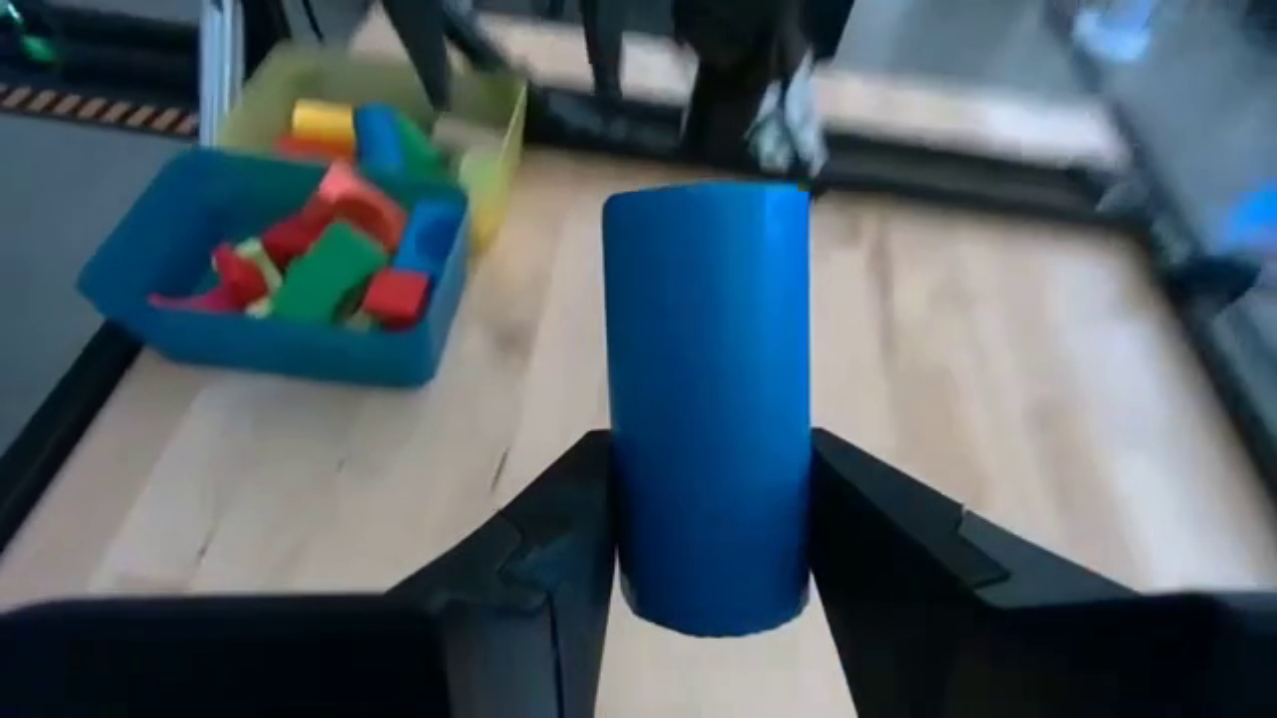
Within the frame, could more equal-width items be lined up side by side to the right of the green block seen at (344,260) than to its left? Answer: Yes
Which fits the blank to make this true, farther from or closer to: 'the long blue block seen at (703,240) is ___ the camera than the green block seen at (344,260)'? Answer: Closer to
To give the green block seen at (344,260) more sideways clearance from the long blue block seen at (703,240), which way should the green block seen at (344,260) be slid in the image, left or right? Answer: Left
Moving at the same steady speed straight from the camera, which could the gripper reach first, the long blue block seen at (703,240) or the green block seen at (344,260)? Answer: The long blue block
